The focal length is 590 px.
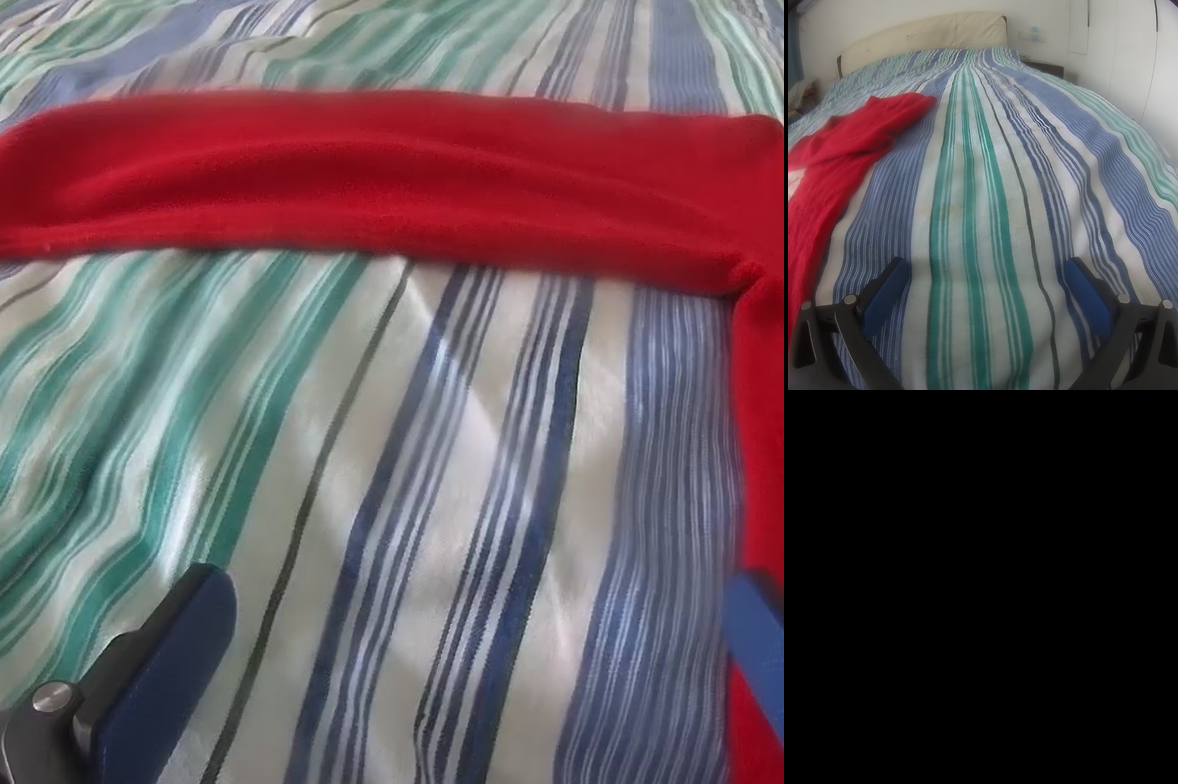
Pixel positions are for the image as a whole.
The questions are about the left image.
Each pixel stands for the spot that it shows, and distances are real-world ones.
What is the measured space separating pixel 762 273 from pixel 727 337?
36mm

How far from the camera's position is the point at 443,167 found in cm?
20.1

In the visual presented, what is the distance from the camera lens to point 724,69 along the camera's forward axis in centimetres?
34.0

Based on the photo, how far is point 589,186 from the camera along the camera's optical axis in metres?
0.21

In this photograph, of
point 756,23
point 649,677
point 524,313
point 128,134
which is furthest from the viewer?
point 756,23

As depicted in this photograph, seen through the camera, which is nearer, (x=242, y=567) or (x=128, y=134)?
(x=242, y=567)

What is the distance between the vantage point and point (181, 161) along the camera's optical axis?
0.630ft

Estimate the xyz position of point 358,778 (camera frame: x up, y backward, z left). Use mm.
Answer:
(-73, -97, 9)

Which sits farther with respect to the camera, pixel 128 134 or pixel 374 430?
pixel 128 134

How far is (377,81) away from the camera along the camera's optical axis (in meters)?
0.24

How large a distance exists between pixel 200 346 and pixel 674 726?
15.0 cm

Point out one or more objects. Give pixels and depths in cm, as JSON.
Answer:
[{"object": "bed", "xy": [292, 439], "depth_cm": 14.1}]

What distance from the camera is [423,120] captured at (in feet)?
0.72

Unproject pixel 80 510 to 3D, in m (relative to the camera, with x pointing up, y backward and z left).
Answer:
(-0.027, -0.126, 0.075)

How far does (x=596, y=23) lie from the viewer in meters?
0.36

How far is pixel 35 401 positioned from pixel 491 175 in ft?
0.55

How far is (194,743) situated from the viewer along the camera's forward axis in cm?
9.6

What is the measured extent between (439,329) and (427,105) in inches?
4.73
